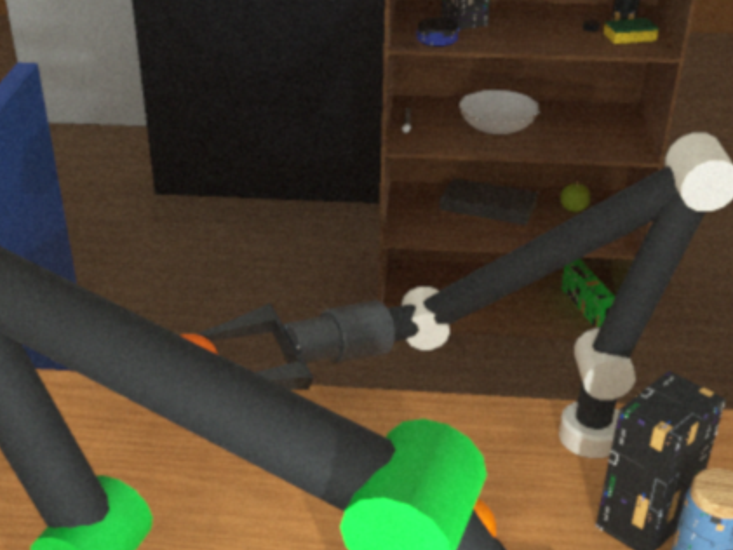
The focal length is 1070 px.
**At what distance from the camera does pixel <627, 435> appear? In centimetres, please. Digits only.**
109.8

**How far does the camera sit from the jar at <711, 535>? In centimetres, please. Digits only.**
104.0

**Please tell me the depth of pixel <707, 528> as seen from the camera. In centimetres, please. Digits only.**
103.8

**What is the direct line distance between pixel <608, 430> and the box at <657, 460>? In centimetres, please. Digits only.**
18.8

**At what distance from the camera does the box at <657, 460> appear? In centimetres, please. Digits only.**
108.2

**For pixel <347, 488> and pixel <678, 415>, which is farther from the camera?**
pixel <678, 415>

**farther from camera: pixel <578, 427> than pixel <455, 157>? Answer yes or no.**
No

